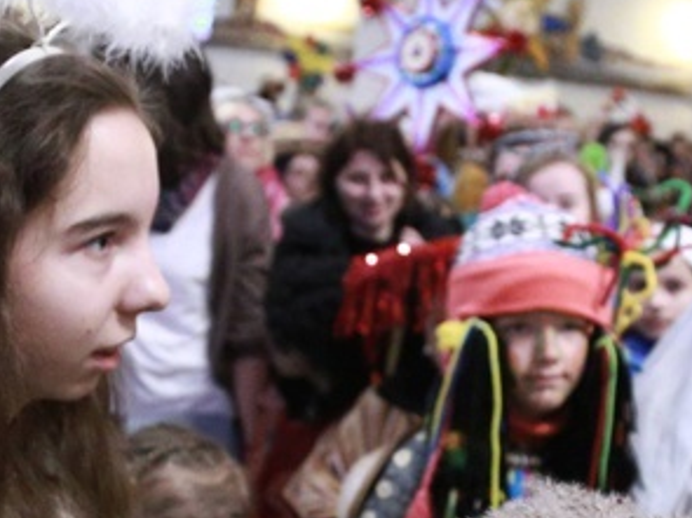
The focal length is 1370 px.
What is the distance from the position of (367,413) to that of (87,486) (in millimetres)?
2184

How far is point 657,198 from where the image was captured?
8.61m

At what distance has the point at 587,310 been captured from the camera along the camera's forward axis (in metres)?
3.25

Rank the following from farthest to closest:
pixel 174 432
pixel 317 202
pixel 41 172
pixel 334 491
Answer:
pixel 317 202
pixel 334 491
pixel 174 432
pixel 41 172

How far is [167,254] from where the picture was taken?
4.05 meters

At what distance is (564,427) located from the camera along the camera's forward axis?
3.24 meters

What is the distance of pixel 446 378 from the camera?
3.22 meters

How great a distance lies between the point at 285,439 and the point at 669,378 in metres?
1.29

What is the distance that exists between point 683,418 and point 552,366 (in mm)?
381

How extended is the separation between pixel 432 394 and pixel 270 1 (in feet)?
43.0

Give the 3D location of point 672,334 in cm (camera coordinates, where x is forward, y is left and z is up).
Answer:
(355, -86, -20)

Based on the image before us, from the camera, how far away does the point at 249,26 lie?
55.1 feet

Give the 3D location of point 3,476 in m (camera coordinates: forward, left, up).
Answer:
(1.61, 0.40, -0.26)

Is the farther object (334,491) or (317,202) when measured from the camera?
(317,202)

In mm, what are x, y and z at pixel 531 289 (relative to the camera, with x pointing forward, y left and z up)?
(3240, -441, -73)

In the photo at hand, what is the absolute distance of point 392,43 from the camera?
6.58 meters

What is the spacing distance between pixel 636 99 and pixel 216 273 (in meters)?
14.7

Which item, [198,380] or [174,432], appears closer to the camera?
[174,432]

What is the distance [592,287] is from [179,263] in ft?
4.35

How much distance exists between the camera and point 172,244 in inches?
160

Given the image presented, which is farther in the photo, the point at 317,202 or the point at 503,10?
the point at 503,10

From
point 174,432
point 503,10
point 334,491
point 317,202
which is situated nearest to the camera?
point 174,432

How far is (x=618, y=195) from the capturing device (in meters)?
4.85
